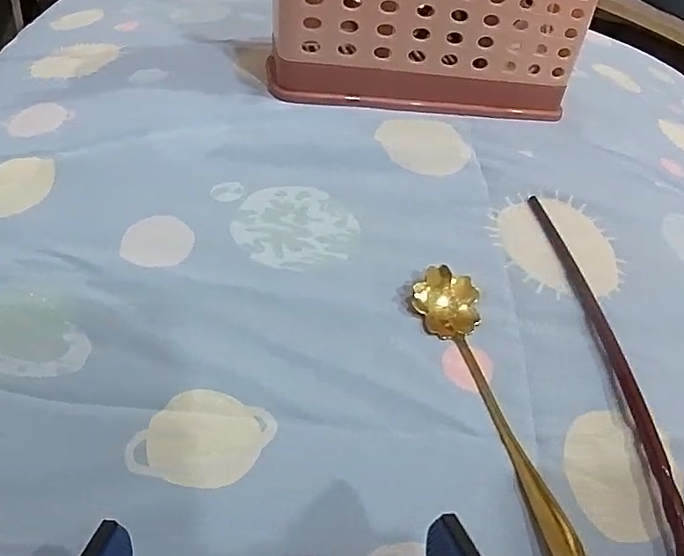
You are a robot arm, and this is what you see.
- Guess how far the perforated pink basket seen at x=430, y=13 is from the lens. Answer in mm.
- 261 mm
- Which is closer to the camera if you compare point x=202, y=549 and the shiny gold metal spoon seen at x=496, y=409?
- point x=202, y=549
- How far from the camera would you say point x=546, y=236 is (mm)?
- 238 mm
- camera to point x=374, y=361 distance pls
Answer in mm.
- 182 mm
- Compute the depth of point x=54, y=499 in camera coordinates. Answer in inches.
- 5.2 in
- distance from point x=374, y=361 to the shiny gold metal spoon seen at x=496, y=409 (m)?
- 0.045 m
